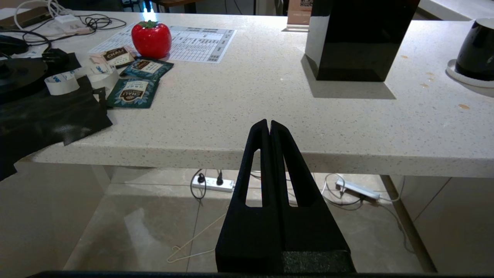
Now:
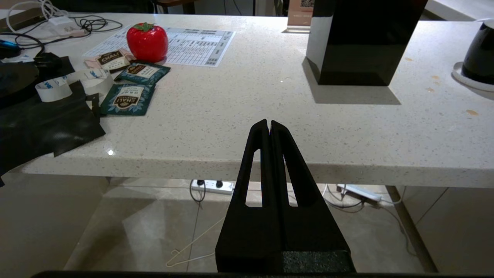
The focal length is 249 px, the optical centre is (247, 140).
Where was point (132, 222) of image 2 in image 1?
[134, 218]
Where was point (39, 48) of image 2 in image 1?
[46, 44]
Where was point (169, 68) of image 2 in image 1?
[172, 64]
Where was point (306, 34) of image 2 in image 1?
[305, 32]
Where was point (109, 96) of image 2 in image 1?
[115, 90]
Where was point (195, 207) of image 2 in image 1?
[196, 204]
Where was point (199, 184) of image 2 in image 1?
[199, 182]
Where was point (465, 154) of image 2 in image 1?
[455, 145]
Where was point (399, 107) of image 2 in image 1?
[394, 102]
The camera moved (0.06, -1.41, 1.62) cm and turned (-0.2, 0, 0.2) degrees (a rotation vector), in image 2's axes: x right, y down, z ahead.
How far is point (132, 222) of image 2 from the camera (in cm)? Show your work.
In image 1: (134, 218)
Lens distortion: small
Corrected for the turn = (134, 218) rotated by (0.2, 0, -0.2) degrees = (134, 217)
Parallax in y = 217 − 222 = -5 px, too small to triangulate
Depth ≈ 126.6 cm
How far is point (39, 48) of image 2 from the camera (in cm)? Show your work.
In image 1: (46, 44)
Lens distortion: small
Corrected for the turn = (46, 44) rotated by (0.2, 0, -0.2) degrees = (45, 44)
Parallax in x = 45 − 39 = 6 px, too small to triangulate
Depth ≈ 56.6 cm
